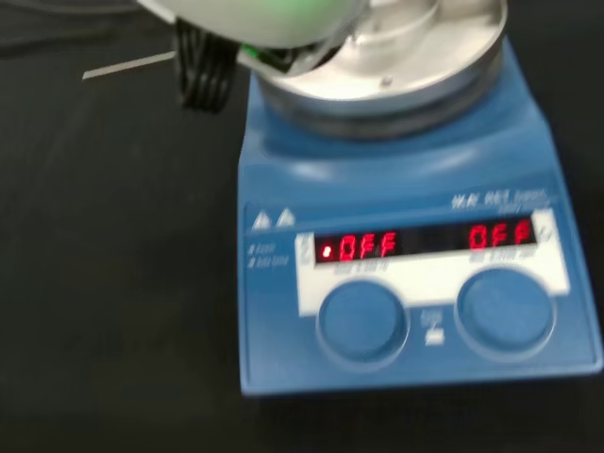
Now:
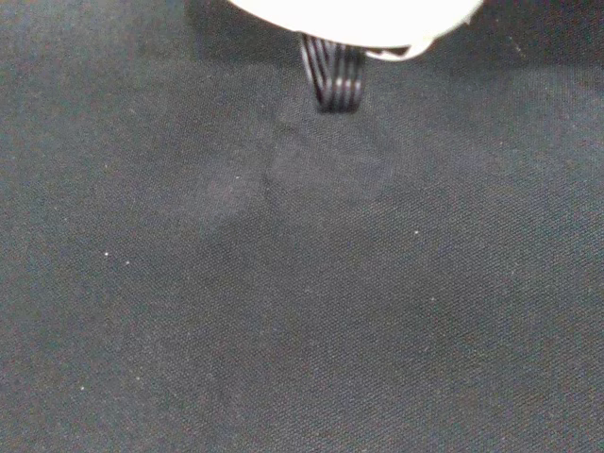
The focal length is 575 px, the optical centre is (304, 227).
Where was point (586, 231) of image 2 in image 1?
out of view
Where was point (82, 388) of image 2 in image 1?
out of view
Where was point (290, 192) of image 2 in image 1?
out of view
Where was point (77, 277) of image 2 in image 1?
out of view
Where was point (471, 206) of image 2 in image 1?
out of view
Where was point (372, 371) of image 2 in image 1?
out of view
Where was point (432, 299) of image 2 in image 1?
out of view
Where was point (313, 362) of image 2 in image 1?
out of view
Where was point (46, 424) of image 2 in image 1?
out of view
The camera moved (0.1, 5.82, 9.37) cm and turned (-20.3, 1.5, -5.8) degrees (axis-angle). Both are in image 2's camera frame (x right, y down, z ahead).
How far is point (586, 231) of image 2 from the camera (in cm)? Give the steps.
In image 1: out of view, so can't triangulate
Estimated depth ≈ 16.5 cm
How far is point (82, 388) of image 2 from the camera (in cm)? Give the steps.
In image 1: out of view, so can't triangulate
Estimated depth ≈ 15.8 cm
